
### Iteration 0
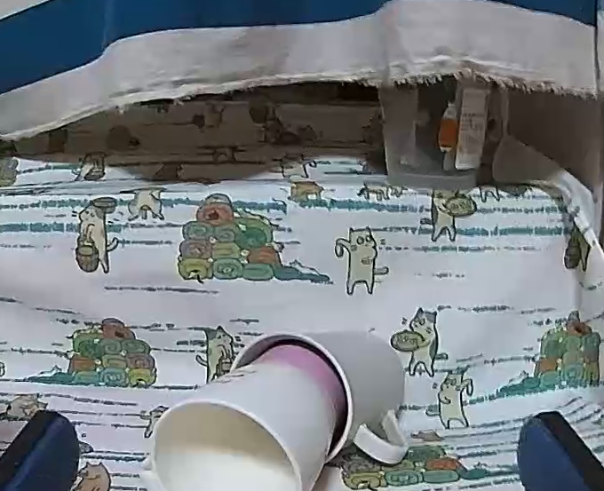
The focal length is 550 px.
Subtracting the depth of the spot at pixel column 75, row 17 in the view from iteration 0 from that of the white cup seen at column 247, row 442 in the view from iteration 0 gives -0.093 meters.
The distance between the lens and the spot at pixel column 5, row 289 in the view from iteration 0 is 0.384 meters.

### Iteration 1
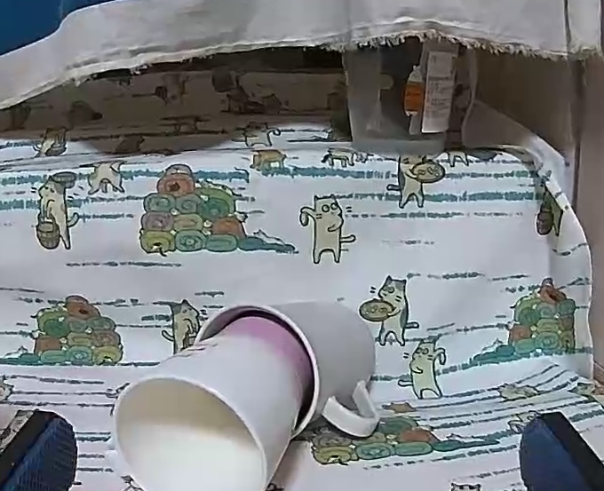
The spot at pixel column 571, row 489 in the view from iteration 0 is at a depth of 0.083 meters.
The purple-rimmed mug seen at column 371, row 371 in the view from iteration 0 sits 0.329 meters from the camera.

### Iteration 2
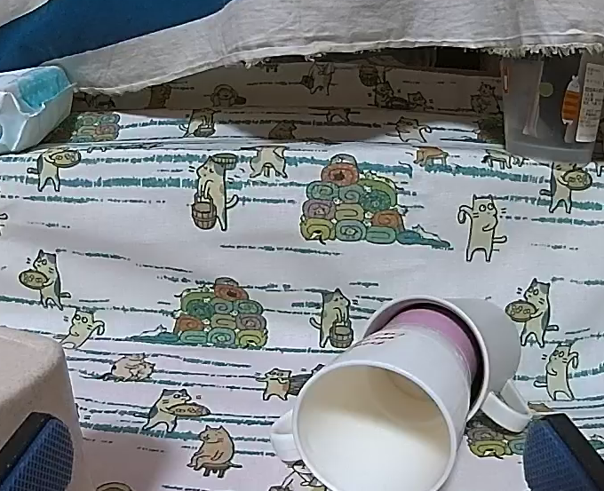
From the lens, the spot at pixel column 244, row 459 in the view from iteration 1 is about 0.268 meters away.
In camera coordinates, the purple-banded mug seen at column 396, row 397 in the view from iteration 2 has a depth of 0.284 meters.
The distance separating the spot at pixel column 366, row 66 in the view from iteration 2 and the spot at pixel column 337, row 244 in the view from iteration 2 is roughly 0.217 meters.
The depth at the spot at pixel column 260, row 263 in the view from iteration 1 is 0.394 meters.
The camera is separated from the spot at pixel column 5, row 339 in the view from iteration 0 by 0.397 meters.
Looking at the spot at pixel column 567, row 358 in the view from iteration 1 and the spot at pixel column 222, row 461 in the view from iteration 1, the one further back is the spot at pixel column 567, row 358 in the view from iteration 1.
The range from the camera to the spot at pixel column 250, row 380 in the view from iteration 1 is 0.235 meters.
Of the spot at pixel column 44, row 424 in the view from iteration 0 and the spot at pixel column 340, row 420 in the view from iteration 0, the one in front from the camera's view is the spot at pixel column 44, row 424 in the view from iteration 0.
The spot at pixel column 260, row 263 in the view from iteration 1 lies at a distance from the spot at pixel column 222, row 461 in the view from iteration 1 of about 0.162 meters.
